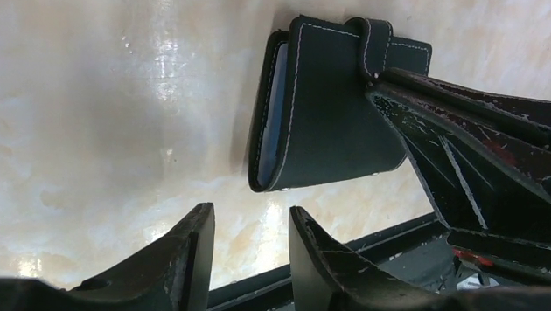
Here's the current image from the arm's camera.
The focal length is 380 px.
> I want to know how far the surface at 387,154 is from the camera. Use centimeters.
22.2 centimeters
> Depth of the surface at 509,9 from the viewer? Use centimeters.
27.1 centimeters
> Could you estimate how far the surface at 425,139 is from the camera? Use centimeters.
17.3 centimeters
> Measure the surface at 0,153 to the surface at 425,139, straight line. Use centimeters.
16.6 centimeters
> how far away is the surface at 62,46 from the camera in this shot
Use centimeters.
11.5 centimeters
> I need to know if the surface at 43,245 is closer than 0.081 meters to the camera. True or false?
False
